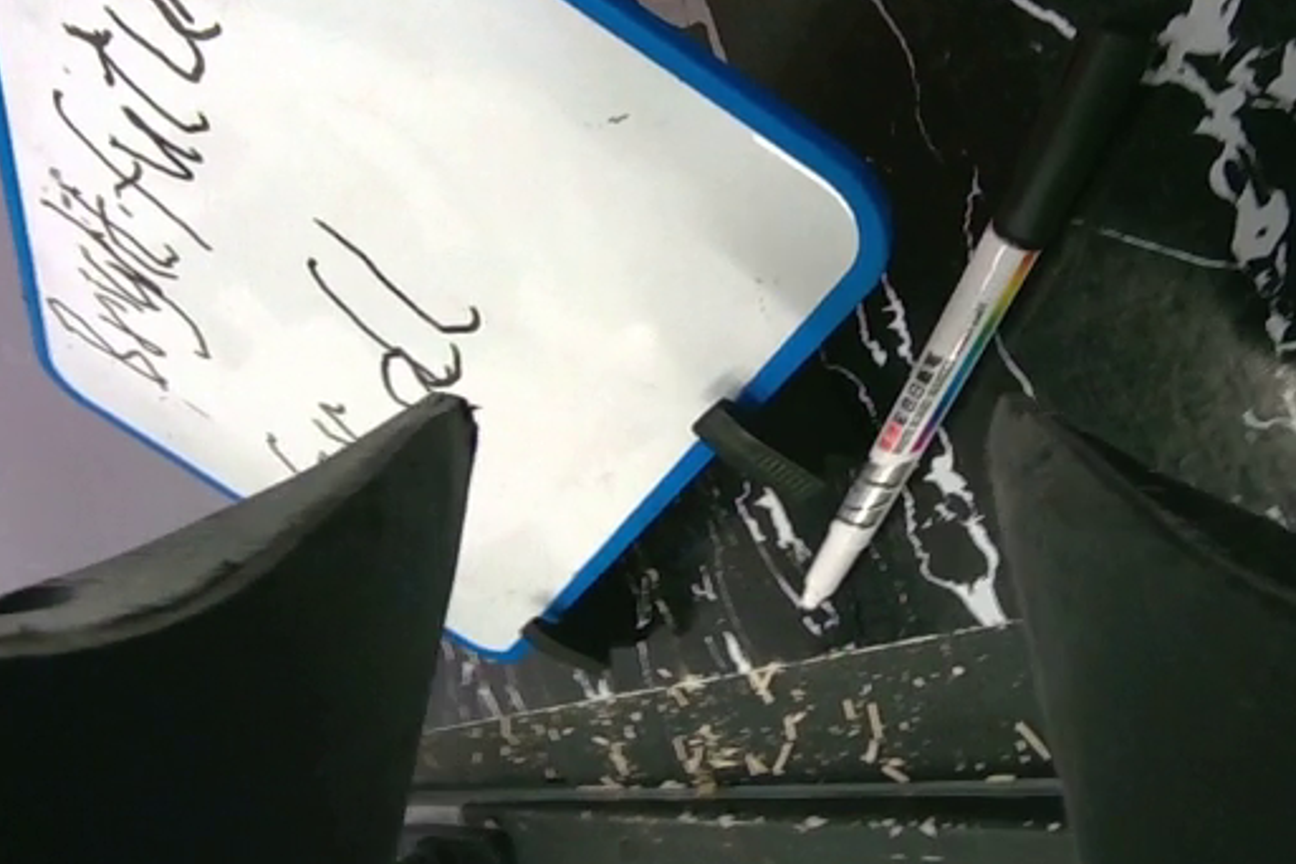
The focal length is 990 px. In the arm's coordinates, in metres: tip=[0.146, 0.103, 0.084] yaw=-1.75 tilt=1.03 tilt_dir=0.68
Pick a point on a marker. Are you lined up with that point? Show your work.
Marker: at (943, 380)
Where the gripper would land if it went straight down: (1043, 332)
Offset right in the image ≈ -0.016 m
Offset up in the image ≈ -0.012 m
Image right, in the arm's axes = (cos(yaw), sin(yaw)) = (cos(-1.75), sin(-1.75)) = (-0.178, -0.984)
Image up, in the arm's axes = (-sin(yaw), cos(yaw)) = (0.984, -0.178)
Move = offset right × image right + offset up × image up = -0.016 × (-0.178, -0.984) + (-0.012) × (0.984, -0.178) = (-0.009, 0.018) m
Target = tip + move = (0.146, 0.103) + (-0.009, 0.018) = (0.137, 0.121) m
Distance to move = √((-0.009)² + 0.018²) = 0.02012 m
Lined up (within 0.02 m)? 0.02012 ≥ 0.02, so no
